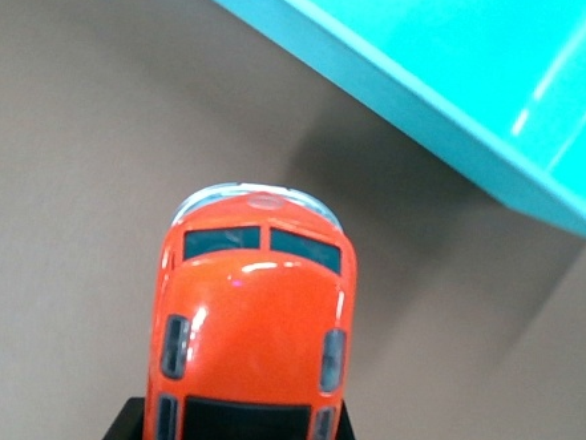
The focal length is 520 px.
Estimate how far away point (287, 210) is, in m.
0.119
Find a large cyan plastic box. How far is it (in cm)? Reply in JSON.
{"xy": [524, 44], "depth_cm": 25.0}
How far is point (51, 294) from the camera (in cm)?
25.8
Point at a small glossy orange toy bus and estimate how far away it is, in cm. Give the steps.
Location: (258, 263)
Endpoints: (148, 365), (343, 382)
Apparent size = √((343 - 148)² + (382 - 365)²) = 196 px
Actual size ≈ 4.2 cm
Depth = focal length × actual size / apparent size = 520 × 4.2 / 196 = 11.1 cm
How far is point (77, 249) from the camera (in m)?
0.255
